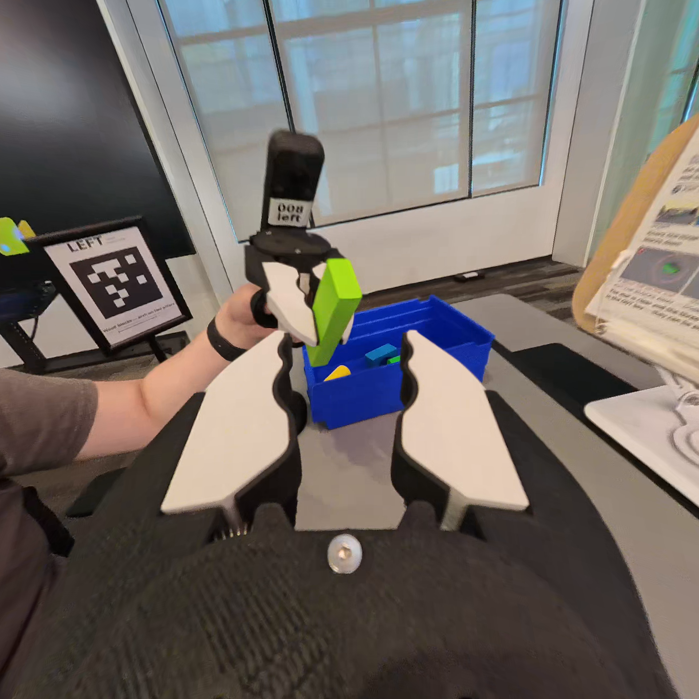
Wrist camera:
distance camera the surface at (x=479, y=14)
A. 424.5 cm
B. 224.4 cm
B. 224.4 cm
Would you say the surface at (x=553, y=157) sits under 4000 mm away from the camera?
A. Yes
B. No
A. Yes
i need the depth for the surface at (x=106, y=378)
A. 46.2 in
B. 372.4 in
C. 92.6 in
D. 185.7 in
C. 92.6 in
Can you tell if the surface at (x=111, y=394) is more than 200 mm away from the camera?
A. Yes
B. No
A. Yes
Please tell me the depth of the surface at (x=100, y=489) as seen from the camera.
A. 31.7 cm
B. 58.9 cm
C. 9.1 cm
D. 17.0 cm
B. 58.9 cm
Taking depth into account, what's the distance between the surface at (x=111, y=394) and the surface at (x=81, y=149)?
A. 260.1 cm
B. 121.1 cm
B. 121.1 cm
